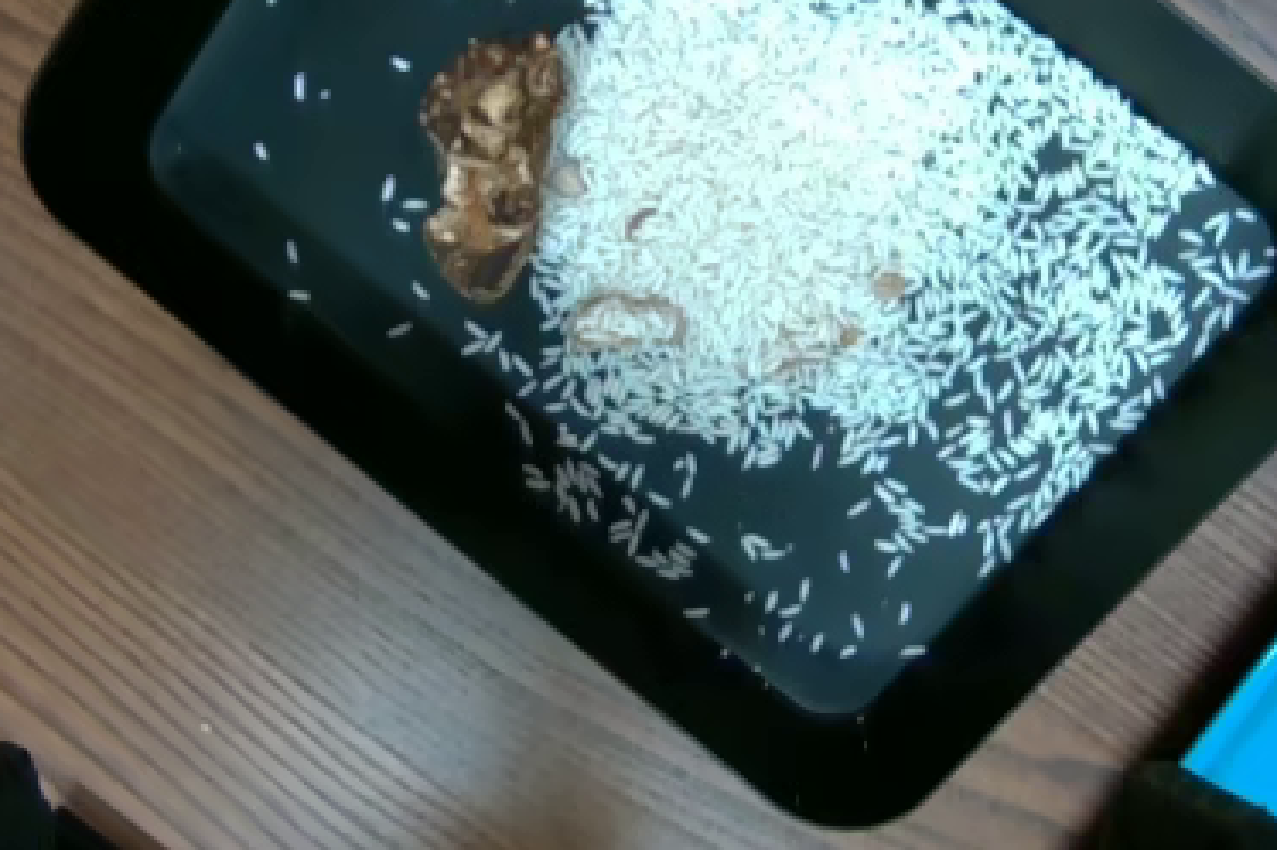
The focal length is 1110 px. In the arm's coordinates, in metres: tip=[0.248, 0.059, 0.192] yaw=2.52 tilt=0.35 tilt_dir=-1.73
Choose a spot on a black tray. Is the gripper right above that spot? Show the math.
Black tray: pixel (845, 739)
Going straight down, the gripper lands at: (698, 438)
Error right in the image ≈ 0.040 m
Error up in the image ≈ -0.077 m
Image right, in the arm's axes = (cos(yaw), sin(yaw)) = (cos(2.52), sin(2.52)) = (-0.813, 0.582)
Image up, in the arm's axes = (-sin(yaw), cos(yaw)) = (-0.582, -0.813)
Move = error right × image right + error up × image up = 0.040 × (-0.813, 0.582) + (-0.077) × (-0.582, -0.813) = (0.012, 0.086) m
Target = tip + move = (0.248, 0.059) + (0.012, 0.086) = (0.260, 0.145) m
Distance to move = √(0.012² + 0.086²) = 0.087 m
Lined up (within 0.02 m)? 0.087 ≥ 0.02, so no
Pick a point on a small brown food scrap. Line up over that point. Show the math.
Small brown food scrap: pixel (496, 90)
Going straight down, the gripper lands at: (698, 438)
Error right in the image ≈ -0.046 m
Error up in the image ≈ 0.084 m
Image right, in the arm's axes = (cos(yaw), sin(yaw)) = (cos(2.52), sin(2.52)) = (-0.813, 0.582)
Image up, in the arm's axes = (-sin(yaw), cos(yaw)) = (-0.582, -0.813)
Move = error right × image right + error up × image up = -0.046 × (-0.813, 0.582) + 0.084 × (-0.582, -0.813) = (-0.011, -0.095) m
Target = tip + move = (0.248, 0.059) + (-0.011, -0.095) = (0.237, -0.036) m
Distance to move = √((-0.011)² + (-0.095)²) = 0.096 m
Lined up before moving (within 0.02 m)? 0.096 ≥ 0.02, so no
